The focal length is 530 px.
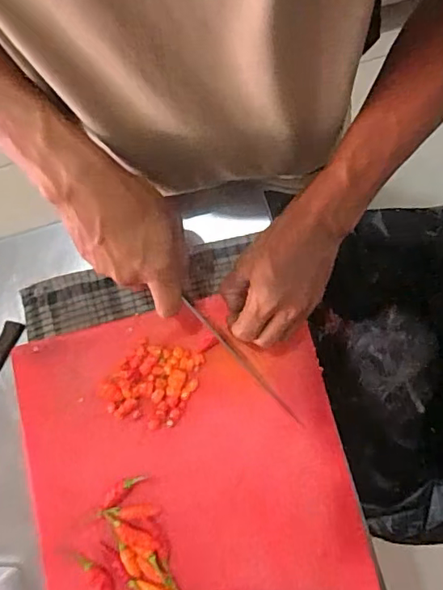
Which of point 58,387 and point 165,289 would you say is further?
point 58,387

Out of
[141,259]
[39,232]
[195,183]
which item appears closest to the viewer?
[141,259]

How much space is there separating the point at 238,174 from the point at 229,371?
0.629ft

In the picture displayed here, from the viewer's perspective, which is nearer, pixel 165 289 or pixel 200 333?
pixel 165 289

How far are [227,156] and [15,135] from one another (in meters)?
0.165

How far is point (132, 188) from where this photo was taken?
41.7 centimetres

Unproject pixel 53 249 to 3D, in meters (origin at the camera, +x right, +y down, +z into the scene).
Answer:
(-0.182, -0.056, 0.602)

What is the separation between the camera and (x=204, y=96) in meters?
0.351

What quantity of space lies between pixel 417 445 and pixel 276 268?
609mm

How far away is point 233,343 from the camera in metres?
0.530

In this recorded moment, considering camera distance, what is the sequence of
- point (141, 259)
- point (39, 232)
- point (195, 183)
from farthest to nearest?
point (39, 232)
point (195, 183)
point (141, 259)

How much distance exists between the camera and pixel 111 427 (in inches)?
21.29

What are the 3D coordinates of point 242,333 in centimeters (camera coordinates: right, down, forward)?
(2.1, 3.0, 47.7)

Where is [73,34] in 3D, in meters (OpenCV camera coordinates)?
(-0.082, -0.147, 0.286)

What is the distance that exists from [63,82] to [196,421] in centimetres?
33.3

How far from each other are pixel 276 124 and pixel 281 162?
0.079m

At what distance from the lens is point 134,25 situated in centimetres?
28.1

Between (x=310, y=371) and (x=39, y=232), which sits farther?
(x=39, y=232)

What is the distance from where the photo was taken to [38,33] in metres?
0.289

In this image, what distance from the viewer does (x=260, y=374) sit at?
52.4 centimetres

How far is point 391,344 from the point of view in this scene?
36.85 inches

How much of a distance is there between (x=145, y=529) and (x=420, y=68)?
0.459m

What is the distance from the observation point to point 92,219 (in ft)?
1.363
